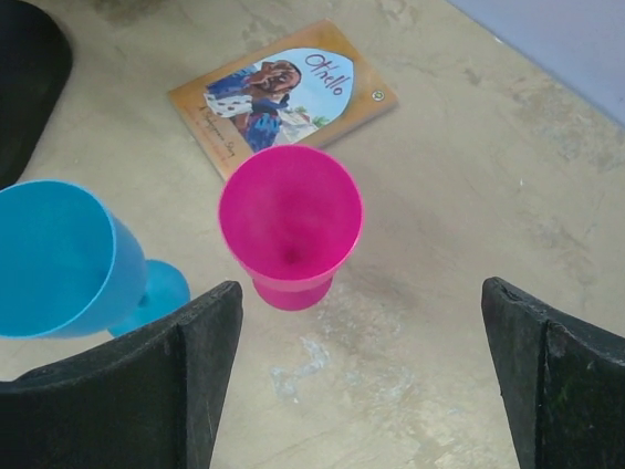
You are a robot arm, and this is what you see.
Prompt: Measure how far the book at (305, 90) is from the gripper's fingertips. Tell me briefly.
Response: The book at (305, 90) is located 353 mm from the end effector's fingertips.

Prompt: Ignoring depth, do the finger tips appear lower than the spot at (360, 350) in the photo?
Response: No.

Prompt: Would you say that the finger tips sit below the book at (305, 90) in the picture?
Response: Yes.

